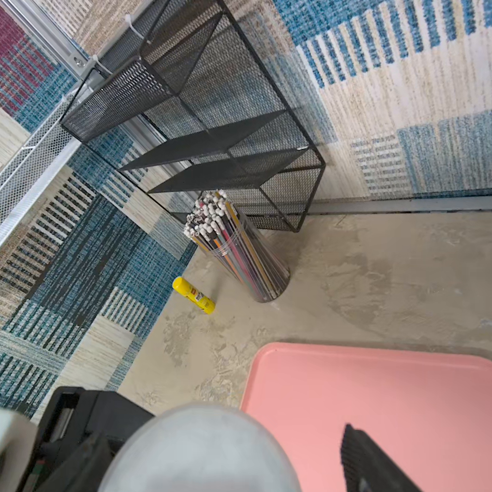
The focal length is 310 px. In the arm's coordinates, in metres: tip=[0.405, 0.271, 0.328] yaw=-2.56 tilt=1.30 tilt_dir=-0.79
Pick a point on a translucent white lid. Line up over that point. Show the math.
Translucent white lid: at (196, 482)
Where the gripper would land: (229, 453)
Error right in the picture: about -0.002 m
Error up in the picture: about -0.009 m
Picture right, in the arm's axes = (cos(yaw), sin(yaw)) = (cos(-2.56), sin(-2.56)) = (-0.836, -0.549)
Picture up, in the arm's axes = (-sin(yaw), cos(yaw)) = (0.549, -0.836)
Move = error right * picture right + error up * picture up = -0.002 * (-0.836, -0.549) + (-0.009) * (0.549, -0.836) = (-0.003, 0.009) m
Target = tip + move = (0.405, 0.271) + (-0.003, 0.009) = (0.402, 0.280) m
Distance to move = sqrt((-0.003)^2 + 0.009^2) = 0.009 m
Lined up to begin with (within 0.02 m)? 0.009 < 0.02, so yes
